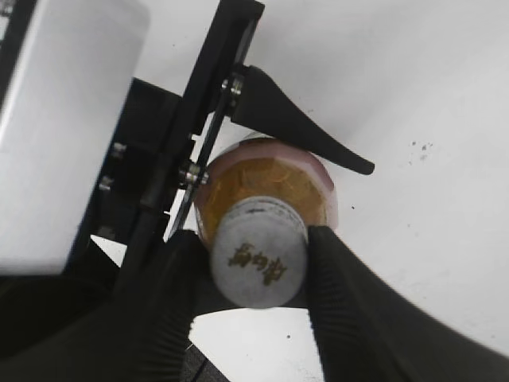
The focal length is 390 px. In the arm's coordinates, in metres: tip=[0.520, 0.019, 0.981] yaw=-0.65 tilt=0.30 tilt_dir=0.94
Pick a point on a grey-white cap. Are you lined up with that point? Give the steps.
Grey-white cap: pixel (258, 255)
Where the gripper would land: (252, 258)
Gap right in the image ~ 0.001 m
Gap up in the image ~ 0.006 m
Image right, in the arm's axes = (cos(yaw), sin(yaw)) = (cos(-0.65), sin(-0.65)) = (0.796, -0.605)
Image up, in the arm's axes = (-sin(yaw), cos(yaw)) = (0.605, 0.796)
Move = gap right * image right + gap up * image up = 0.001 * (0.796, -0.605) + 0.006 * (0.605, 0.796) = (0.004, 0.004) m
Goal = tip + move = (0.520, 0.019) + (0.004, 0.004) = (0.524, 0.023) m
Length of the move = sqrt(0.004**2 + 0.004**2) = 0.006 m
Lined up (within 0.02 m)? 0.006 < 0.02, so yes
